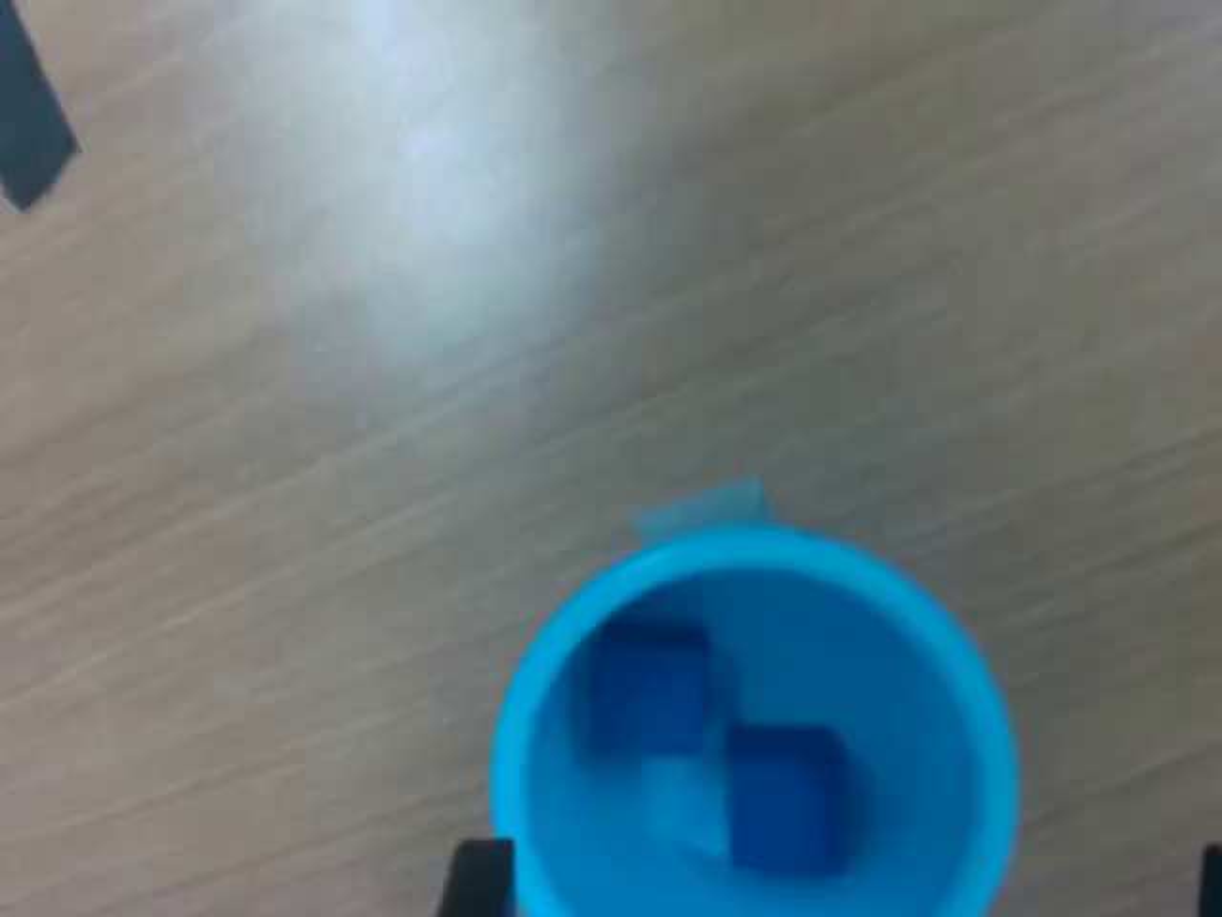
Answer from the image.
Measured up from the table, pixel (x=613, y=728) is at 2.6 centimeters.
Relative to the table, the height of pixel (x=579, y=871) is 5.7 centimeters.
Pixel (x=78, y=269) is 0.0 centimeters above the table.
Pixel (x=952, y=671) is 7.3 centimeters above the table.
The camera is 29.1 centimeters above the table.
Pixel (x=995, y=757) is 7.5 centimeters above the table.
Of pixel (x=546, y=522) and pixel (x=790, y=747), pixel (x=790, y=747) is higher.
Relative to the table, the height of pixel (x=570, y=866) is 5.9 centimeters.
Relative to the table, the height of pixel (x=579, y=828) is 4.6 centimeters.
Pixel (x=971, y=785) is 6.8 centimeters above the table.
